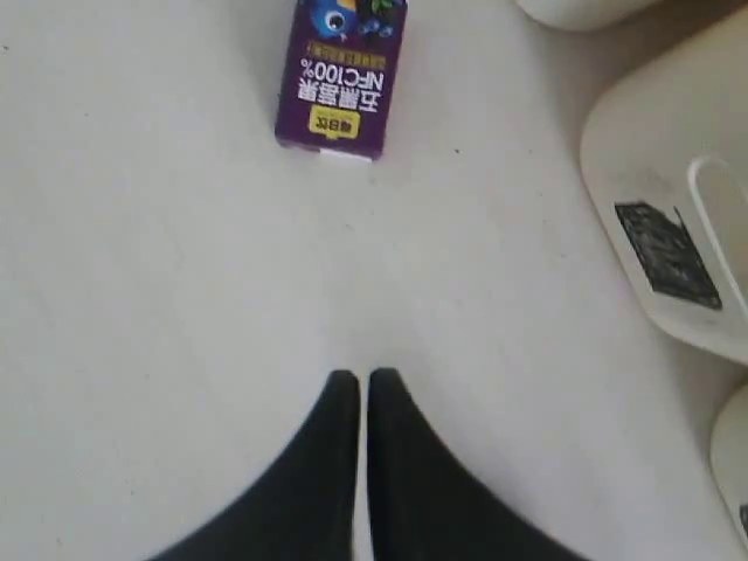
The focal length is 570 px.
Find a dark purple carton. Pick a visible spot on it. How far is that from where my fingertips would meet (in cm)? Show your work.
Where the fingertips would meet: at (368, 407), depth ≈ 12.0 cm
Dark purple carton: at (340, 73), depth ≈ 26.2 cm
Ahead = object depth − fingertip depth = 26.2 − 12.0 = 14.2 cm
Right of the fingertips ≈ -1.3 cm
Down from the fingertips ≈ -11.4 cm
Straight-line distance = √(ahead² + right² + down²) = √(14.2² + (-1.3)² + (-11.4)²) = 18.3 cm
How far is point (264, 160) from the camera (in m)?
0.289
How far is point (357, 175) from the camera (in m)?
0.295
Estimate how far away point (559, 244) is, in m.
0.309
